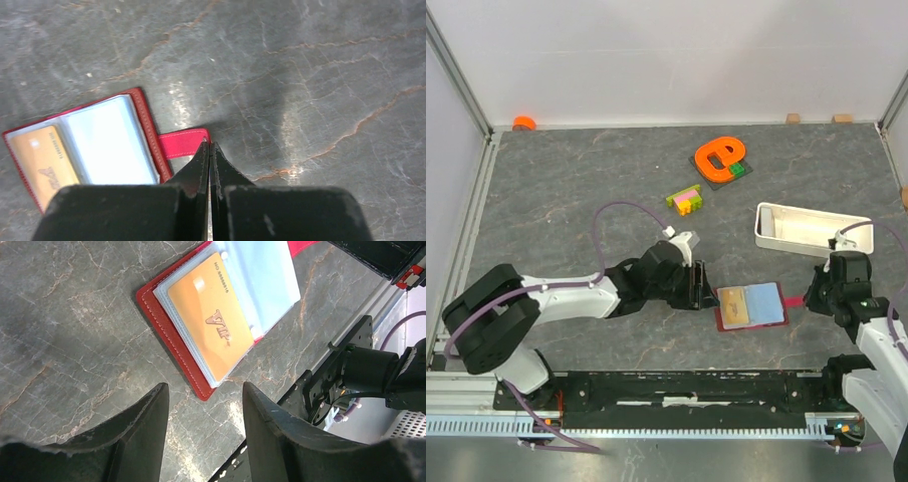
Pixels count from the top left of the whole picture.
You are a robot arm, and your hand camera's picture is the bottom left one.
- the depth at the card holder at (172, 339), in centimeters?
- 18.3 centimeters
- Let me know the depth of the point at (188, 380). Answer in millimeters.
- 205 millimeters
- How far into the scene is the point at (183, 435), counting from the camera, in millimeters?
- 214 millimeters
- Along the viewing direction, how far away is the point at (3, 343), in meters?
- 0.124 meters
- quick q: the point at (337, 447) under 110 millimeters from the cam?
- yep
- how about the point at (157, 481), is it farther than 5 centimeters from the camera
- yep
